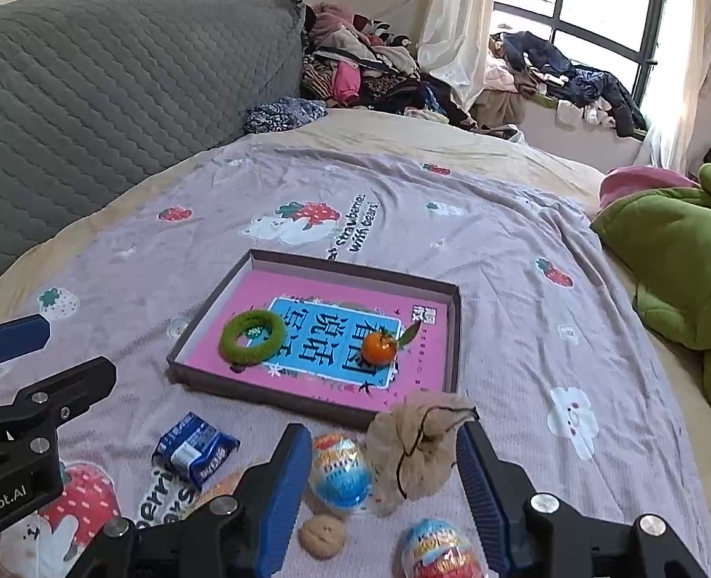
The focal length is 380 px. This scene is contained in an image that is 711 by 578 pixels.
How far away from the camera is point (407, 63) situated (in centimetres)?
183.5

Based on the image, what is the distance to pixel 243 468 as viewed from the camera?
29.5 cm

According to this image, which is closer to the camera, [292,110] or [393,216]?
[393,216]

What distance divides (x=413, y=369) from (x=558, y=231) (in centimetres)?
52.1

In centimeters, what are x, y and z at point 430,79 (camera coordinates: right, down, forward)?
(41.5, -126.9, 198.7)

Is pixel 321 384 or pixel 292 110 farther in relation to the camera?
pixel 292 110

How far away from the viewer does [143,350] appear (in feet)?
1.301

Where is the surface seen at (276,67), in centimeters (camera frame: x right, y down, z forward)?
(-34.7, -94.7, 138.9)

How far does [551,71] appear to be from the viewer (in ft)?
7.344

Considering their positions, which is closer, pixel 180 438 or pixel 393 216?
pixel 180 438

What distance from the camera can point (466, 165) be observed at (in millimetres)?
1058

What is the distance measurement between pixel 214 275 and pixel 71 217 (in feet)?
1.606

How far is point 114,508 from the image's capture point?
0.792ft

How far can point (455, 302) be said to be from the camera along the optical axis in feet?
1.586

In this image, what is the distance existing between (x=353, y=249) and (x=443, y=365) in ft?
0.856

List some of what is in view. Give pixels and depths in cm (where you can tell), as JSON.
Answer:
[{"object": "green fuzzy ring", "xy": [254, 336]}, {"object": "shallow box tray", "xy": [455, 335], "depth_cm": 43.3}, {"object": "round biscuit", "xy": [322, 536], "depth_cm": 23.1}, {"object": "small orange fruit", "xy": [378, 348], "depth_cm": 39.8}, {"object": "tan pouch", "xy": [421, 446], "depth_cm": 28.0}, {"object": "blue snack packet", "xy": [195, 448], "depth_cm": 28.8}]

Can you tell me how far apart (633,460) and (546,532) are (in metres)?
0.379

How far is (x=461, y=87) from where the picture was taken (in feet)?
6.736
